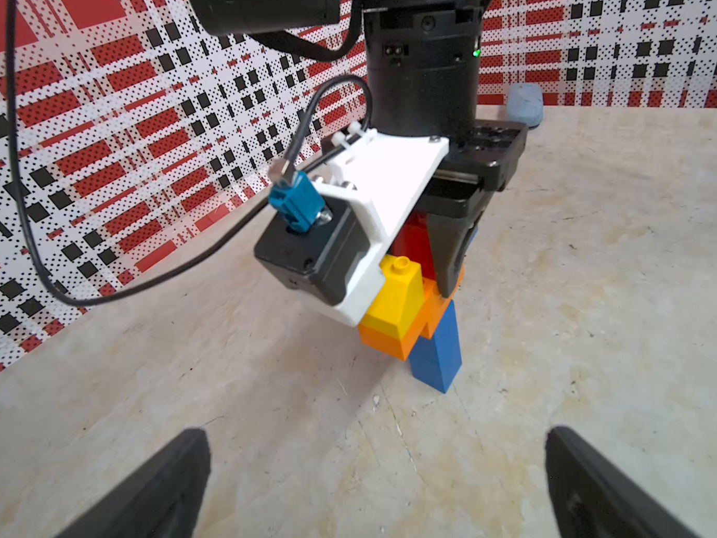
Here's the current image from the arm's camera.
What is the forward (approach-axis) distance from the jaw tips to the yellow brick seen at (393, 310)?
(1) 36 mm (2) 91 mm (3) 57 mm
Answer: (2) 91 mm
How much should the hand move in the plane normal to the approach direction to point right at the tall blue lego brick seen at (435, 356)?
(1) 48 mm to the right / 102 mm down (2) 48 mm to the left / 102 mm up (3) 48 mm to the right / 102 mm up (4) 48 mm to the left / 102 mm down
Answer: (1) 48 mm to the right / 102 mm down
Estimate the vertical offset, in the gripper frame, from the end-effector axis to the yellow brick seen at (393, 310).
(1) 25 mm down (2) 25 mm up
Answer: (1) 25 mm down
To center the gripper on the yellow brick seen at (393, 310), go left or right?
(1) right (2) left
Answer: (1) right
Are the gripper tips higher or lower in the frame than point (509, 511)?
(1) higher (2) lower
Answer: (1) higher
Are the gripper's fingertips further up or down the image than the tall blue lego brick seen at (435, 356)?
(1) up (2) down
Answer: (2) down
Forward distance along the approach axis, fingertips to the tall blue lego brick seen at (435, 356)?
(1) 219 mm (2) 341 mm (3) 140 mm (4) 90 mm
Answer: (3) 140 mm
